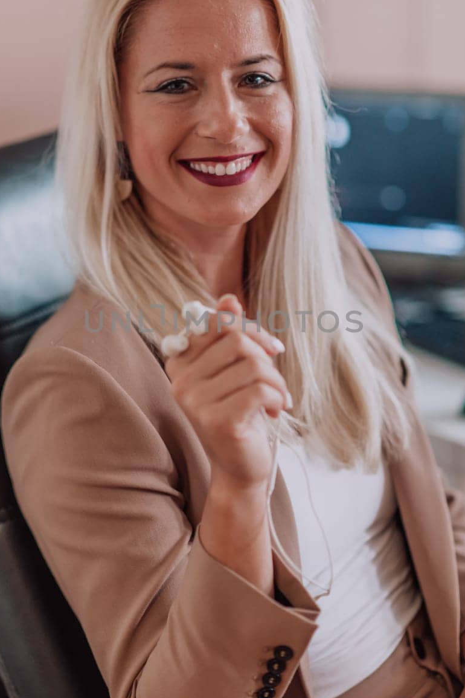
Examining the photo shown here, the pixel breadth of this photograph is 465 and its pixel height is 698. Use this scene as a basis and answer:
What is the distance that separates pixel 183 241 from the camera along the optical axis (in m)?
1.26

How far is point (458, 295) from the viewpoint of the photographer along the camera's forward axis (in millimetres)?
2133

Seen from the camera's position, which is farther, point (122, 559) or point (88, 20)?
point (88, 20)

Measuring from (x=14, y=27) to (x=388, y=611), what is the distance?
138 cm

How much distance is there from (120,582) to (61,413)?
163 mm

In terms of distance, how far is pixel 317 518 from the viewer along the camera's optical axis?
3.98ft

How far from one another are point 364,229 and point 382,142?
173mm

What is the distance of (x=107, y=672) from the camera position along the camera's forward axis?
103cm

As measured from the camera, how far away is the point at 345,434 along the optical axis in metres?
1.29

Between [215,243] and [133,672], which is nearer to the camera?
[133,672]

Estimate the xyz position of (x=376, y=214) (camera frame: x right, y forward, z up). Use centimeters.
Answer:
(27, 215, 26)

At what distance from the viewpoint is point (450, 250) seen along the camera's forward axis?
6.86 feet

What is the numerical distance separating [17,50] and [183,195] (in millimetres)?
1105

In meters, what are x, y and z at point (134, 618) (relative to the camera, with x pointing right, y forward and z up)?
(-0.09, 1.00, -0.24)

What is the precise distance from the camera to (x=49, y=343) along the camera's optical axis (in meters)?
1.09

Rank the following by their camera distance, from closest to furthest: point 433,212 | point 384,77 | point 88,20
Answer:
point 88,20
point 433,212
point 384,77

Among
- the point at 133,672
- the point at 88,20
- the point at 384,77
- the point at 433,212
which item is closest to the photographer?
the point at 133,672

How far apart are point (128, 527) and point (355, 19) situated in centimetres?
176

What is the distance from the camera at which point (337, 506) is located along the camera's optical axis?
125 centimetres

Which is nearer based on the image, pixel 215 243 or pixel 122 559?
pixel 122 559

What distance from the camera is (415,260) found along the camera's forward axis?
83.7 inches

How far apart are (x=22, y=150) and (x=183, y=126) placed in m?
0.24

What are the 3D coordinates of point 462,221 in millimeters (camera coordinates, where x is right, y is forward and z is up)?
(421, 2063, 233)
